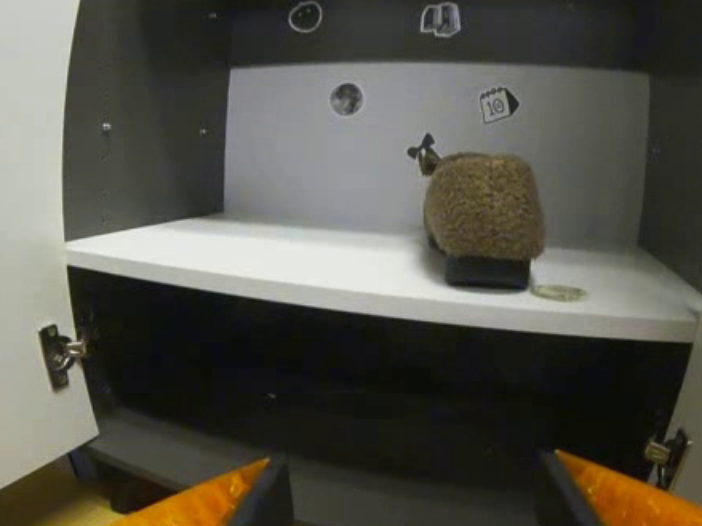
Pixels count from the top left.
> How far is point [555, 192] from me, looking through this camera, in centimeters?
50.1 cm
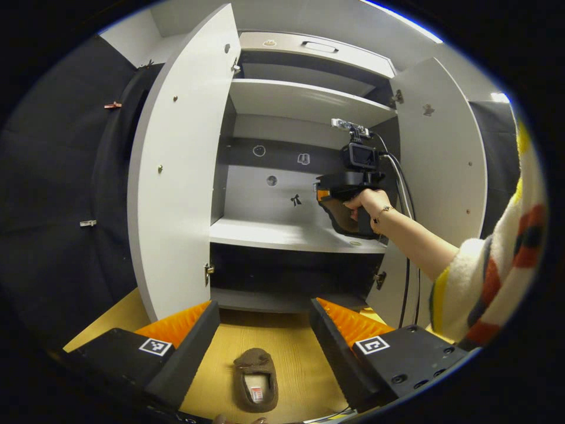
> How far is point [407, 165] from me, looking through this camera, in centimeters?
39.8 cm
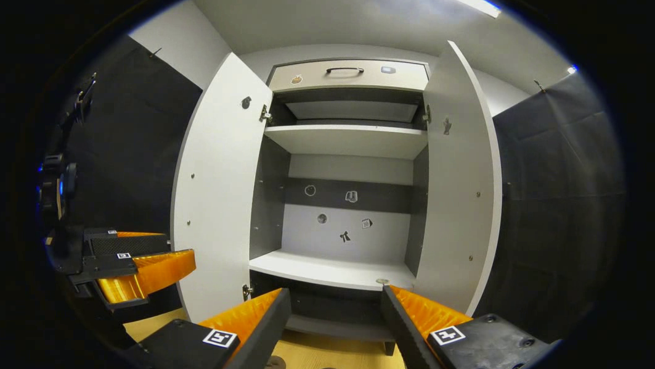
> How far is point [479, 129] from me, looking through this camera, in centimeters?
22.2 cm
